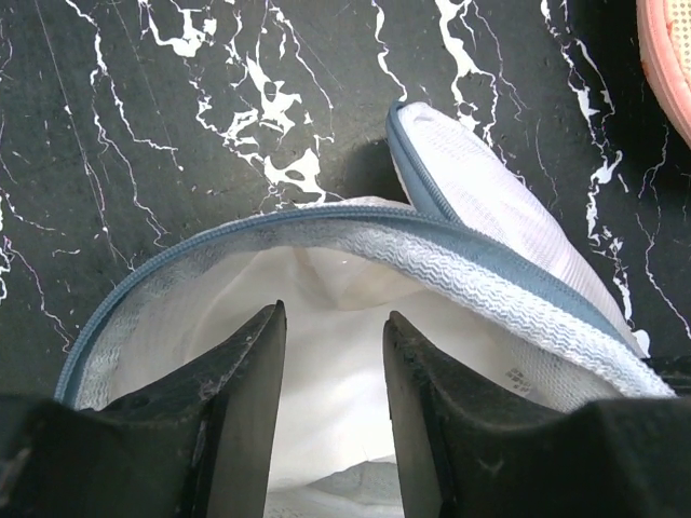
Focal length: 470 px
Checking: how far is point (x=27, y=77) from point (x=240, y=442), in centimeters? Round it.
22 cm
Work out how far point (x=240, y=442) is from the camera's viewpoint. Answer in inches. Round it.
3 in
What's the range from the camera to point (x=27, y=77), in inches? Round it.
8 in
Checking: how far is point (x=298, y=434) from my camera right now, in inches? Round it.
8 in
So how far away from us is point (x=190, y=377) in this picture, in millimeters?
90 mm
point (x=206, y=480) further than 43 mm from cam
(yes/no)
yes
